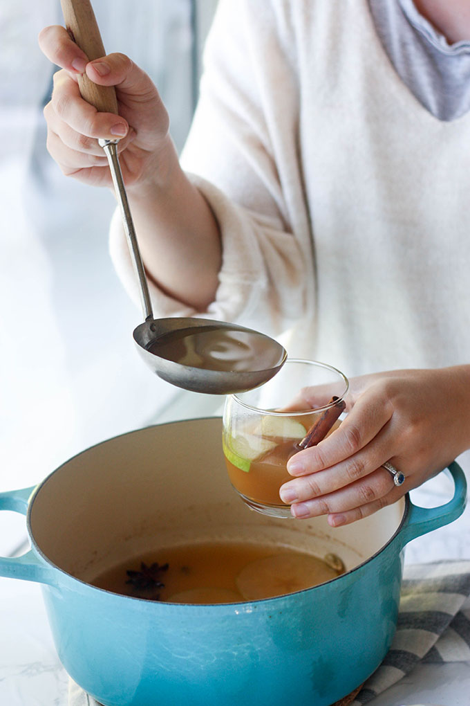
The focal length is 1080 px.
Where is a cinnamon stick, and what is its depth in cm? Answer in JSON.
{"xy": [323, 424], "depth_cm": 68.9}
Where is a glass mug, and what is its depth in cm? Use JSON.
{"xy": [276, 429], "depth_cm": 68.7}
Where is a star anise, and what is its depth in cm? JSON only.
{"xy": [147, 577], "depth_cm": 76.4}
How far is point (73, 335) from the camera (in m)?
1.086
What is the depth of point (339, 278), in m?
1.005
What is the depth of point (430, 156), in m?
0.928
